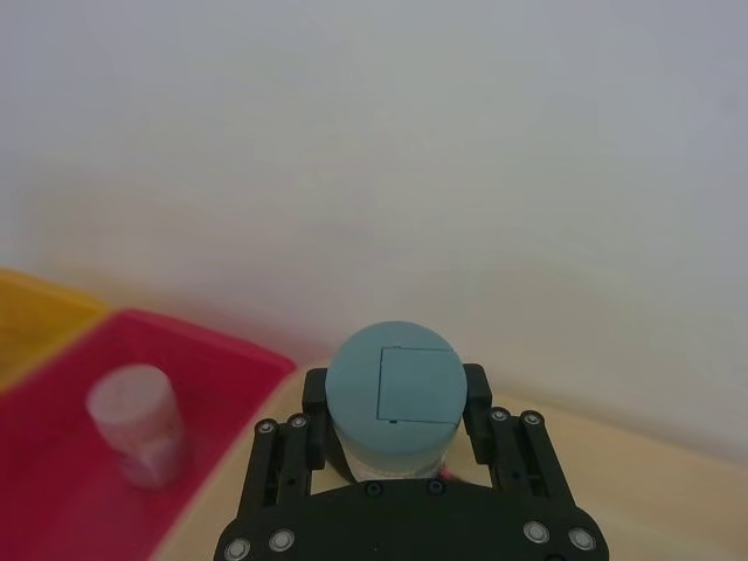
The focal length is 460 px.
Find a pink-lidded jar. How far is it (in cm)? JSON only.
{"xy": [131, 403], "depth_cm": 30.0}
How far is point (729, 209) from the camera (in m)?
0.252
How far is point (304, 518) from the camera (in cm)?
10.4
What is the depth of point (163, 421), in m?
0.308
